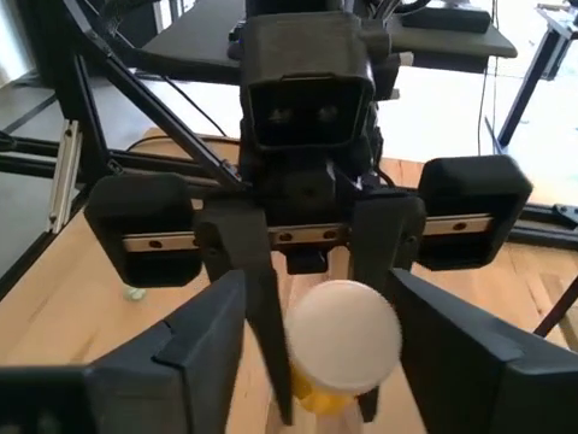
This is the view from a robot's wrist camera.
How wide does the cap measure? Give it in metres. 0.026 metres
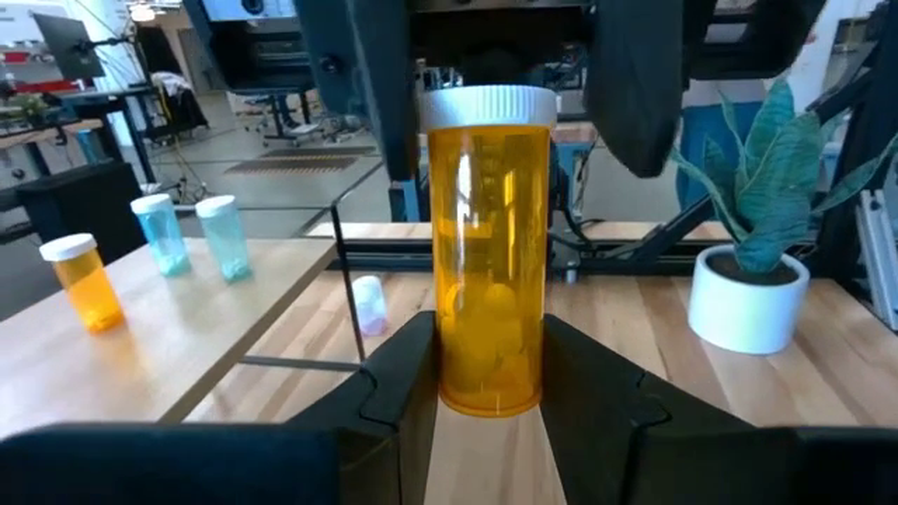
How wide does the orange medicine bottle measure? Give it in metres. 0.023 metres
